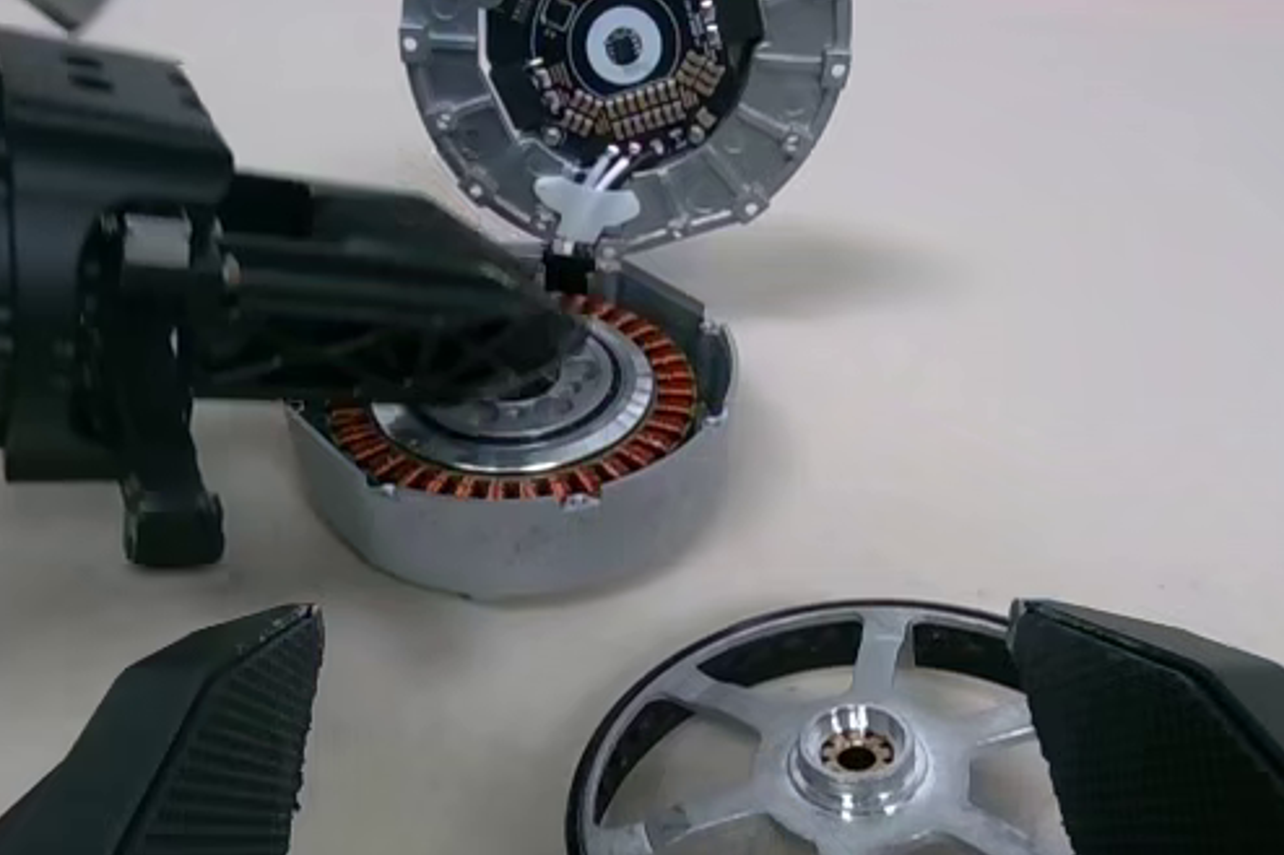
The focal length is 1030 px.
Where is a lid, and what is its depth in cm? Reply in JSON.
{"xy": [627, 74], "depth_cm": 21.3}
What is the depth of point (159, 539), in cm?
14.9
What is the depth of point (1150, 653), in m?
0.080
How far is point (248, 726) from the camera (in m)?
0.082
